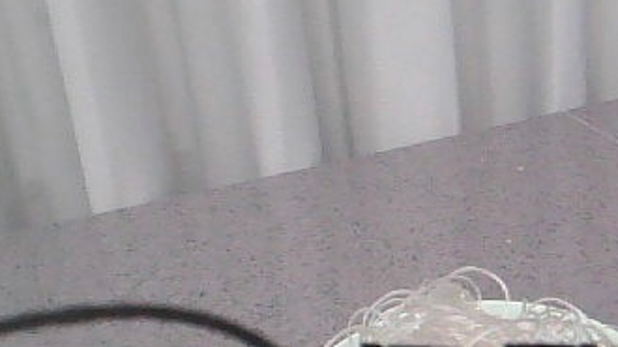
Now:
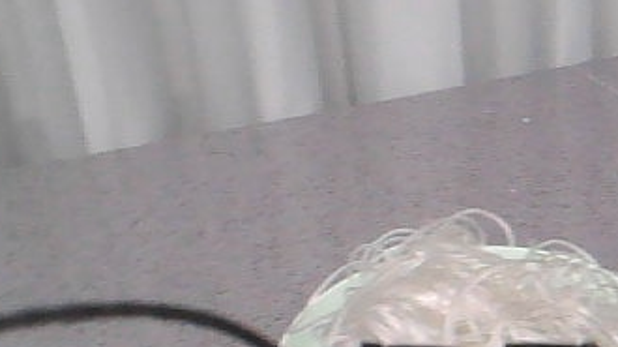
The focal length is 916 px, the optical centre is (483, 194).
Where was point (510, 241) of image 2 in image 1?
[506, 295]
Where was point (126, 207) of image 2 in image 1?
[130, 267]
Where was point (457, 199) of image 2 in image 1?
[454, 252]
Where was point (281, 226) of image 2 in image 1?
[282, 282]
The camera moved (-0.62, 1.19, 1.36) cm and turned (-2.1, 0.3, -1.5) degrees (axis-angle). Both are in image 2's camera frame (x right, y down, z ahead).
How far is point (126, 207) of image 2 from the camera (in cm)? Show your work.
In image 1: (130, 267)
Lens distortion: small
With the camera's turn undone = (130, 267) rotated by (2.1, -0.3, 1.5) degrees = (124, 224)
Shift in y = 224 − 207 = 17 px
Pixels from centre = 224 − 194 = 30 px
Depth = (focal length × move down − pixels from centre × move ahead) ÷ shift = (916 × 1.19 − 30 × 1.36) ÷ 17 = (1090.04 − 40.8) ÷ 17 = 1049.24 ÷ 17 = 61.7 cm
